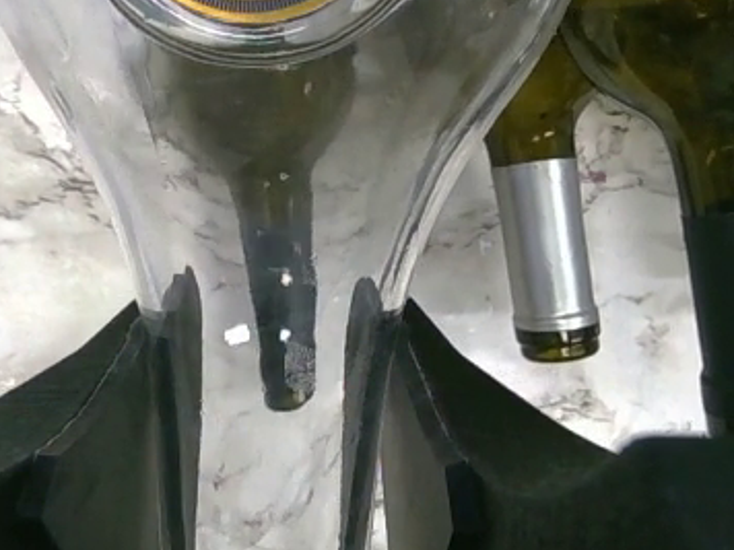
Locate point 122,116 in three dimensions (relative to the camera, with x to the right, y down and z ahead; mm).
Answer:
(-30, -20, 97)

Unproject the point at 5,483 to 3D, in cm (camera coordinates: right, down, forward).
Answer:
(-2.7, 1.6, 6.1)

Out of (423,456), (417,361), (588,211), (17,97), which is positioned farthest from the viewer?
(588,211)

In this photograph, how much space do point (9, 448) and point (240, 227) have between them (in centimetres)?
4.0

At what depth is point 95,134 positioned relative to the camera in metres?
0.100

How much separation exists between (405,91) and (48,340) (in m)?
0.222

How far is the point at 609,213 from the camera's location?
344mm

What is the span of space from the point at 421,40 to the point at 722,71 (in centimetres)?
10.3

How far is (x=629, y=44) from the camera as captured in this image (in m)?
0.177

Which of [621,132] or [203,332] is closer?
[203,332]

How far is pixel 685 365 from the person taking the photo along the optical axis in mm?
358

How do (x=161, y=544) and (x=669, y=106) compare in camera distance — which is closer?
(x=161, y=544)

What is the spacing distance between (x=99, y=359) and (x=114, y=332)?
0.47 inches

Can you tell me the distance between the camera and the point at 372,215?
0.110 m

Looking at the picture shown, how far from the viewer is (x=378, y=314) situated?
11.9cm

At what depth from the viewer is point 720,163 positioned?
185 millimetres

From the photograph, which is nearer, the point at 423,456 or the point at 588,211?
the point at 423,456

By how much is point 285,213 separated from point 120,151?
0.022 m

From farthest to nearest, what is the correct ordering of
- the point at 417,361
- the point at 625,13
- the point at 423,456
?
the point at 625,13 > the point at 417,361 > the point at 423,456

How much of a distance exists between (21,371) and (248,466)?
192 mm

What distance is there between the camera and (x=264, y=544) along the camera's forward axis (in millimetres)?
123

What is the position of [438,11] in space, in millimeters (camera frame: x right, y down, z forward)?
(9, -32, 97)

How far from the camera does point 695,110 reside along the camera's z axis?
181 mm
